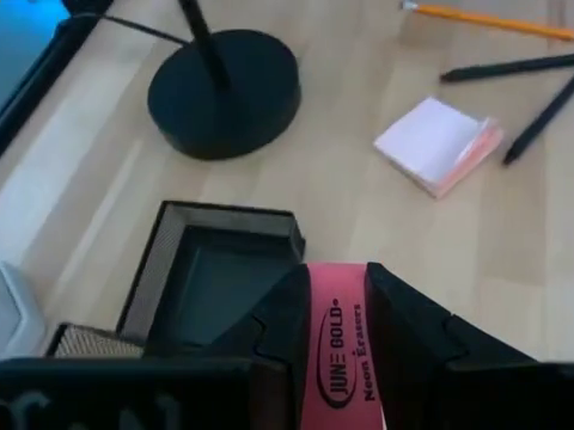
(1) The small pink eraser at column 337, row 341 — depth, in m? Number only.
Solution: 0.088
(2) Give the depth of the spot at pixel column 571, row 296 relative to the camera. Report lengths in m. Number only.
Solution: 0.260
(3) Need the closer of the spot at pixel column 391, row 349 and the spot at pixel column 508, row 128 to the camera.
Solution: spot at pixel column 391, row 349
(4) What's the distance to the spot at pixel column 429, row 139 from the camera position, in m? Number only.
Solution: 0.333
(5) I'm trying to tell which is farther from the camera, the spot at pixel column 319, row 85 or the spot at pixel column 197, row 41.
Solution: spot at pixel column 319, row 85
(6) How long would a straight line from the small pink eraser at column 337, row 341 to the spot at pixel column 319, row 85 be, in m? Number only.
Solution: 0.338
